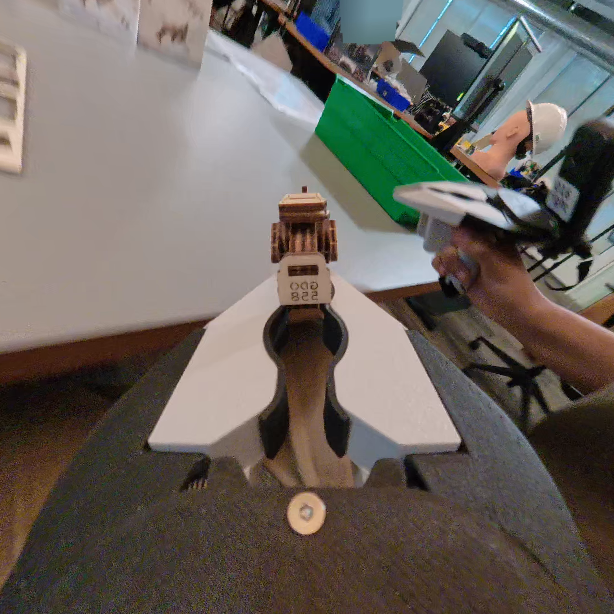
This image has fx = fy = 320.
the spot at pixel (43, 175) range from camera ... 0.201 meters.
the spot at pixel (455, 435) distance from the spot at pixel (116, 345) ... 0.170 meters.
the spot at pixel (495, 319) range from camera ... 0.365 meters.
Euclidean the spot at pixel (334, 212)–the spot at pixel (285, 457) ... 0.309 meters.
